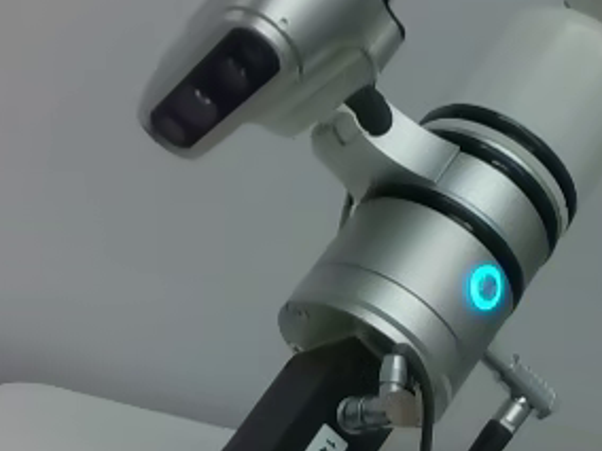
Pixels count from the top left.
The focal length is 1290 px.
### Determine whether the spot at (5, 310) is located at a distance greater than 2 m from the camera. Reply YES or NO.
NO.

